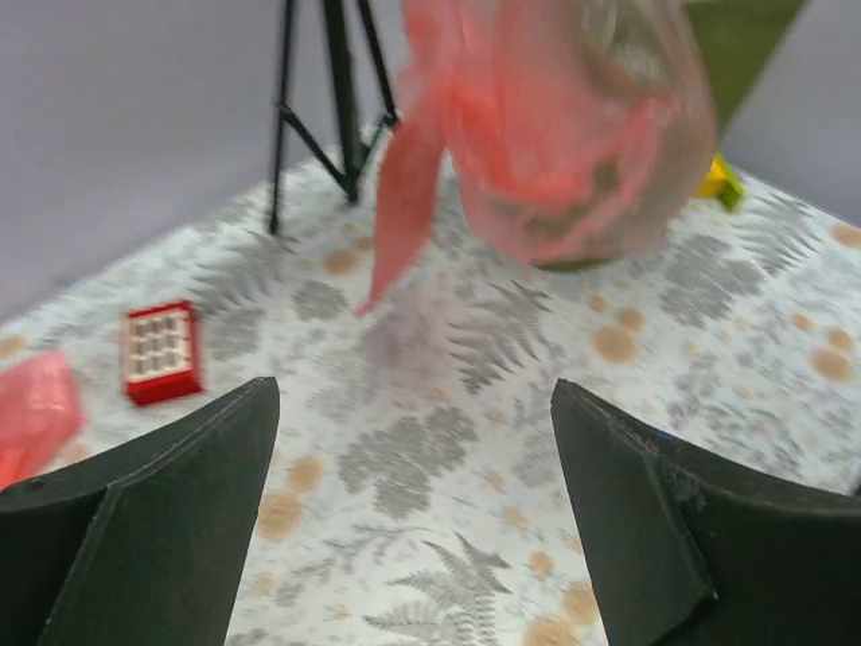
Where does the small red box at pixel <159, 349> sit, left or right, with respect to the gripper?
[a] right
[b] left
b
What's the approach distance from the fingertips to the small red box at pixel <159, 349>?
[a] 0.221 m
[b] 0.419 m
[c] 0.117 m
a
